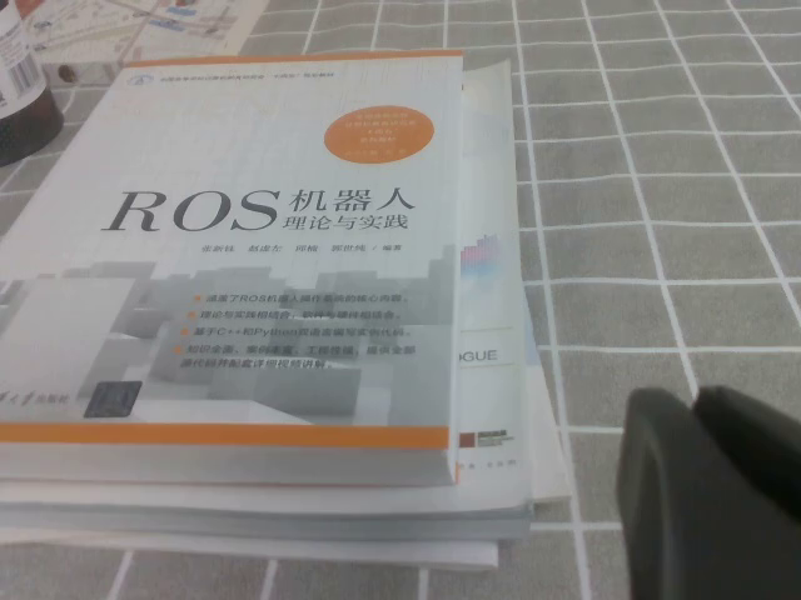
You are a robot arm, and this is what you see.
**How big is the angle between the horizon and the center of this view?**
42 deg

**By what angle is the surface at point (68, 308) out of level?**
1 deg

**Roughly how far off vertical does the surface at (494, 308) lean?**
89 deg

